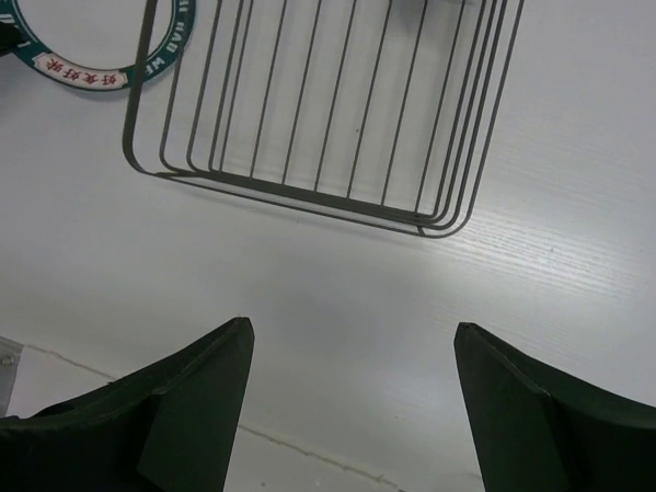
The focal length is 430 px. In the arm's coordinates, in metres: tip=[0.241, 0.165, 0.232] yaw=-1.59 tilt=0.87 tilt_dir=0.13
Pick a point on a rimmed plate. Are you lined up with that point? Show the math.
Rimmed plate: pixel (99, 65)
Where the gripper would land, going straight down: (398, 292)
Gap right in the picture ~ -0.289 m
Gap up in the picture ~ 0.221 m
Picture right, in the arm's axes = (cos(yaw), sin(yaw)) = (cos(-1.59), sin(-1.59)) = (-0.019, -1.000)
Picture up, in the arm's axes = (-sin(yaw), cos(yaw)) = (1.000, -0.019)
Move = gap right * picture right + gap up * picture up = -0.289 * (-0.019, -1.000) + 0.221 * (1.000, -0.019) = (0.226, 0.285) m
Goal = tip + move = (0.241, 0.165) + (0.226, 0.285) = (0.467, 0.450) m
Length of the move = sqrt(0.226**2 + 0.285**2) = 0.364 m
Lined up (within 0.02 m)? 0.364 >= 0.02, so no
